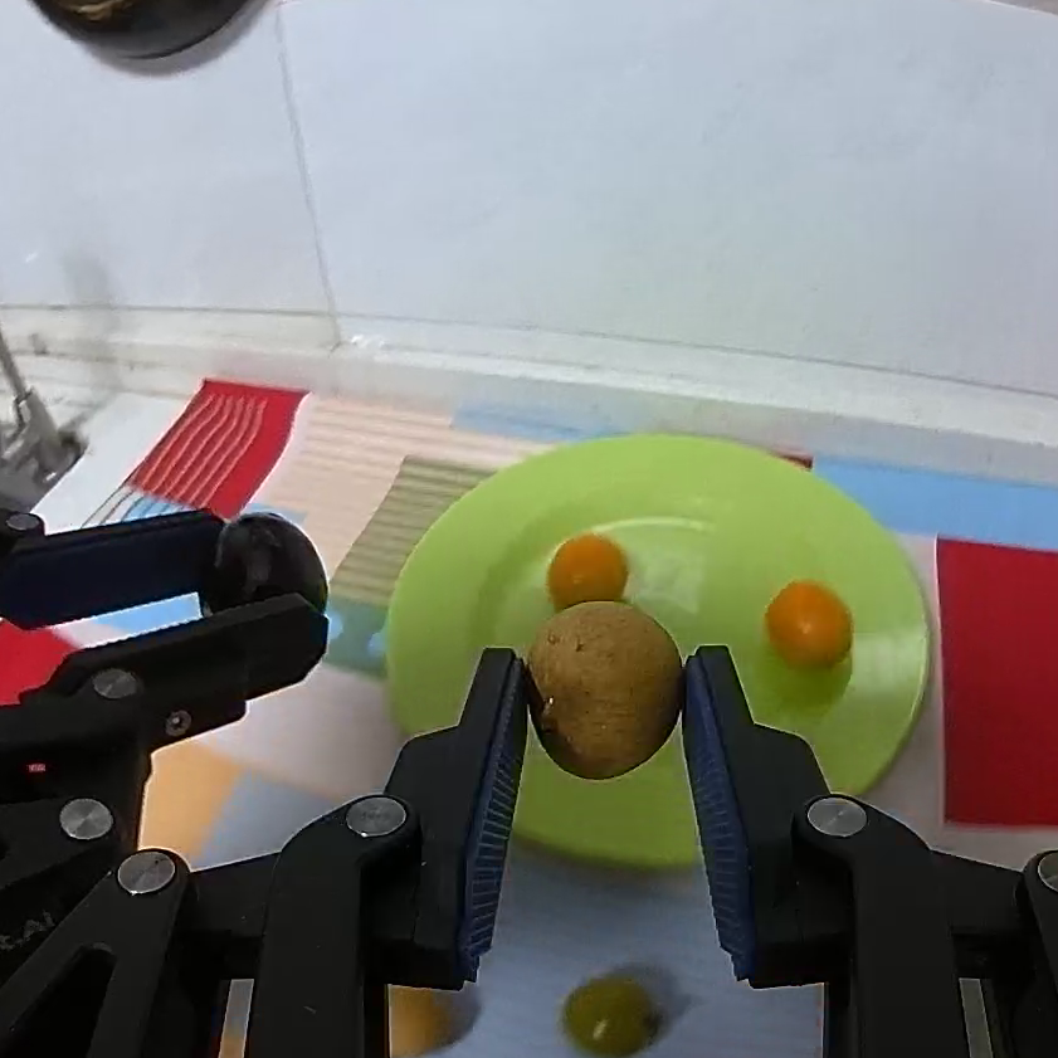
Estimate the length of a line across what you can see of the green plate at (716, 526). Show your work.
True span ≈ 22.1 cm
Edges: (404, 566), (927, 635)
Span in pixels = √((927 − 404)² + (635 − 566)²) = 528 px
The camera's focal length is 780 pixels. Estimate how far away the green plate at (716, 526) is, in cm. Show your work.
Depth = focal length × true span / span in pixels = 780 × 22.1 / 528 = 32.6 cm
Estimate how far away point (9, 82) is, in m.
0.360
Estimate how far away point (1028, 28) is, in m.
0.242
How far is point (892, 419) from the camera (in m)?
0.361
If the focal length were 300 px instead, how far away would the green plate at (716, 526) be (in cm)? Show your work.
Depth = focal length × true span / span in pixels = 300 × 22.1 / 528 = 12.6 cm
